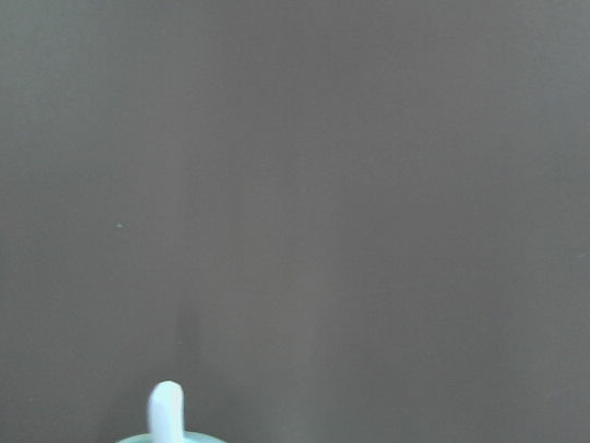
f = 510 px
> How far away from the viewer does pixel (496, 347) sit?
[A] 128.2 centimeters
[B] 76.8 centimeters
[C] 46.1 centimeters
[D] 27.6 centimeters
[D]
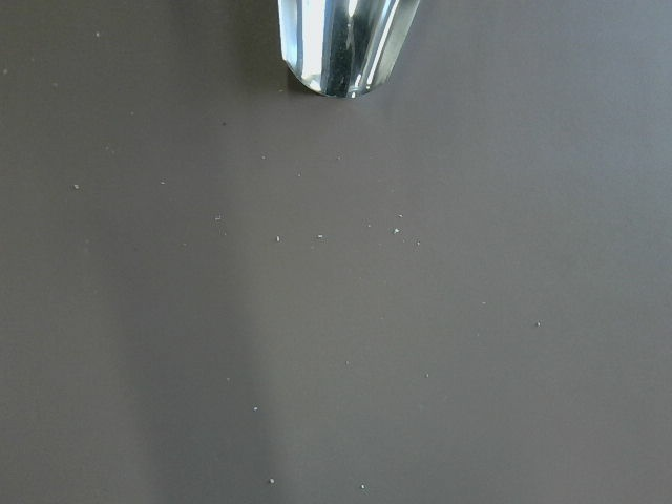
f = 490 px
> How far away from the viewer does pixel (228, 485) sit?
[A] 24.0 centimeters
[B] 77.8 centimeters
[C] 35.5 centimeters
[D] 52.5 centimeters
[C]
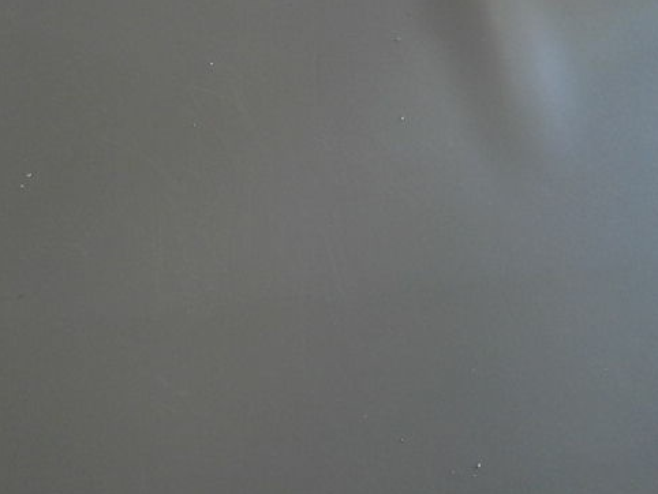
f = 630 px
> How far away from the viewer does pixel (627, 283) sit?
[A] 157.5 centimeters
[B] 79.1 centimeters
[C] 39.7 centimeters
[C]
